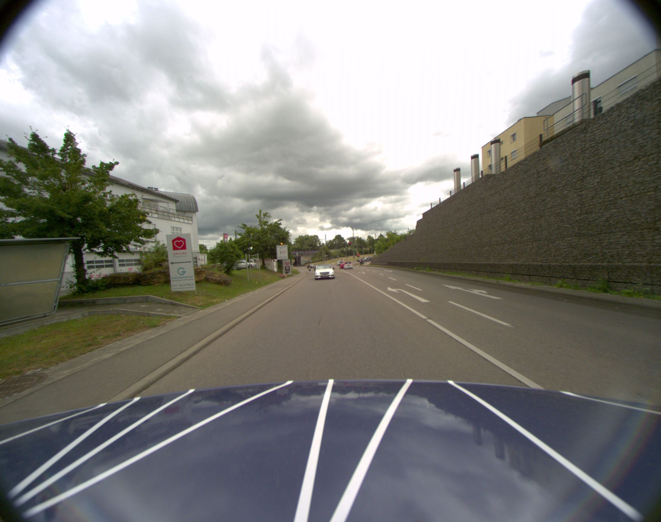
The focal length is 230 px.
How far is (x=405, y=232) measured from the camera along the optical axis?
44.8m

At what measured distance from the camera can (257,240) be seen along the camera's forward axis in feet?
101

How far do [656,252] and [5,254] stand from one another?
1681 centimetres

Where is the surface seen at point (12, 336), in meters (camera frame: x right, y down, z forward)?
(-7.70, 1.75, 5.60)

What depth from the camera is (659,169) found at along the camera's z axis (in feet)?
19.6

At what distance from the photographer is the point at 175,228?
3661 centimetres

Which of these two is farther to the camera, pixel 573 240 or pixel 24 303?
pixel 573 240

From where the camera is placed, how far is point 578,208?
8.13 meters

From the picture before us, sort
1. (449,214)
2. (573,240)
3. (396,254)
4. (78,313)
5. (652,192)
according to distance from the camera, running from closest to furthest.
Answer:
(652,192) → (78,313) → (573,240) → (449,214) → (396,254)

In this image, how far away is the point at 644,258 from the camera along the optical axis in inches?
243

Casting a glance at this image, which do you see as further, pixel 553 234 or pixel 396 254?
pixel 396 254

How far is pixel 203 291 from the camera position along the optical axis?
37.6 feet

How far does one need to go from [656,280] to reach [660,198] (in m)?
2.10

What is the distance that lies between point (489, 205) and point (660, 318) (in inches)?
389

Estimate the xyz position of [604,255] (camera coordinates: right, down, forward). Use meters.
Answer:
(8.47, -0.25, 7.22)

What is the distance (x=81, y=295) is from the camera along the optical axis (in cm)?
969

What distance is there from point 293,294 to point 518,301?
9743 millimetres

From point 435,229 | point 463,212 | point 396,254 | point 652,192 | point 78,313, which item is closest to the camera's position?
point 652,192

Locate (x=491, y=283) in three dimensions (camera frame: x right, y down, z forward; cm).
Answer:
(812, 102, 1181)

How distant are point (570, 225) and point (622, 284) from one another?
108 inches

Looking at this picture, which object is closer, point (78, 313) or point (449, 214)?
point (78, 313)

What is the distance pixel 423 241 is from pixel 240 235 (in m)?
22.0

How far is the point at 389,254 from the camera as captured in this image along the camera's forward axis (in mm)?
42508
